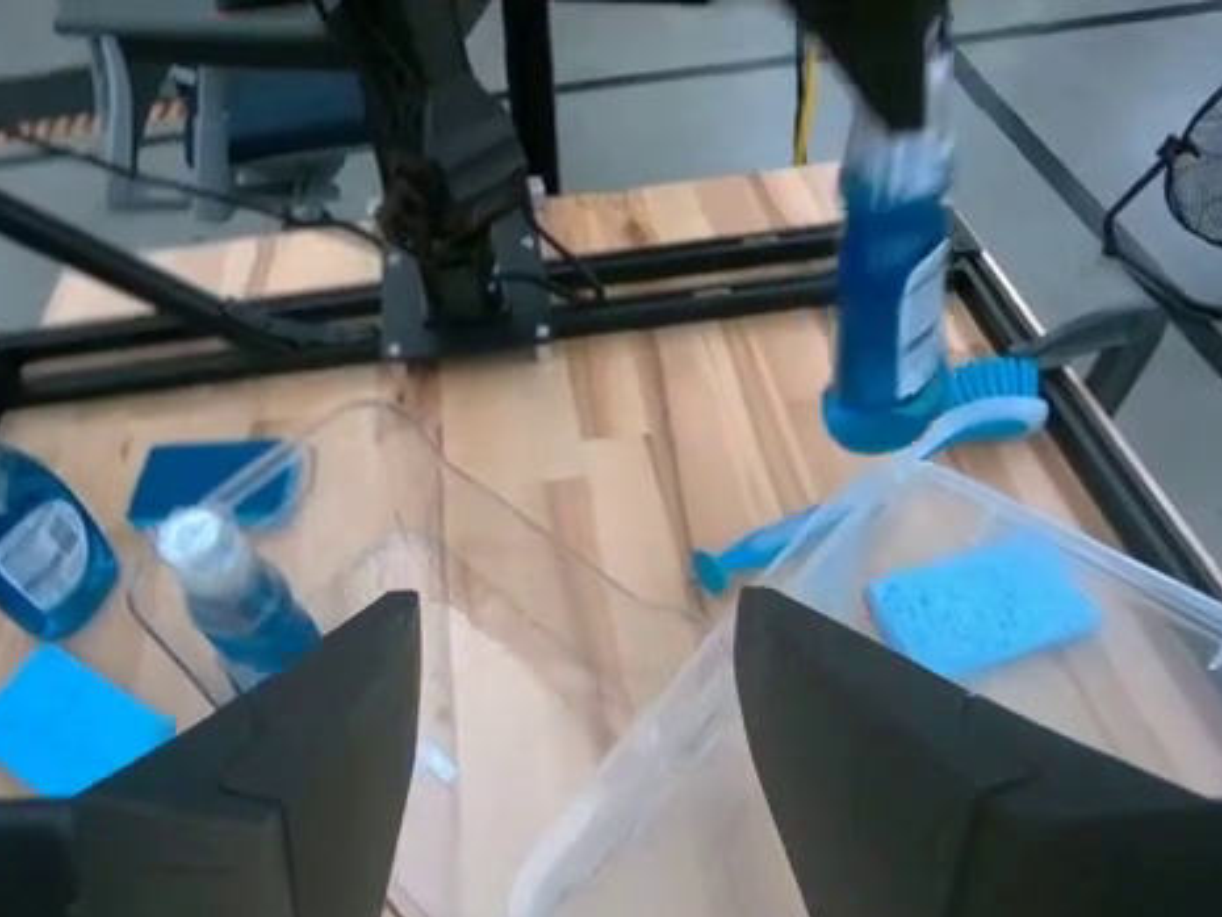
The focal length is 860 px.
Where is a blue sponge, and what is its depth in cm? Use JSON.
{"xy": [976, 608], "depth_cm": 45.2}
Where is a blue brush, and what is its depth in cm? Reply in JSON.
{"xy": [994, 405], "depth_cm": 52.0}
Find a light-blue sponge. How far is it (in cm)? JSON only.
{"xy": [59, 726], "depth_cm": 46.2}
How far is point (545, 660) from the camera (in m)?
0.473
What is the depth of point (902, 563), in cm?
48.9
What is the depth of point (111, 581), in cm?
53.1
